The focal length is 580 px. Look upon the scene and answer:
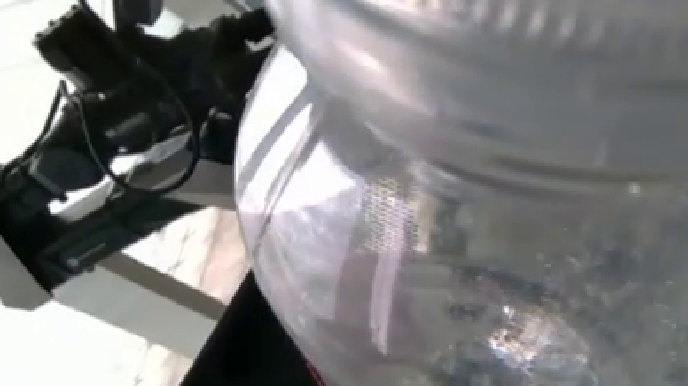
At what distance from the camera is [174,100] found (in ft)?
1.749

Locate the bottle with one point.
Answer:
(527, 317)

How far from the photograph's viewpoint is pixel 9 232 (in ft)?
2.013

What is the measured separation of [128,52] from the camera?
529 mm

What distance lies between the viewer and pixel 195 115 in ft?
1.742

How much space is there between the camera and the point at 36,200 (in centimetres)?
60.4

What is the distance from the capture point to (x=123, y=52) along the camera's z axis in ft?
1.732

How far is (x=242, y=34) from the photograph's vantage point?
53.5 cm
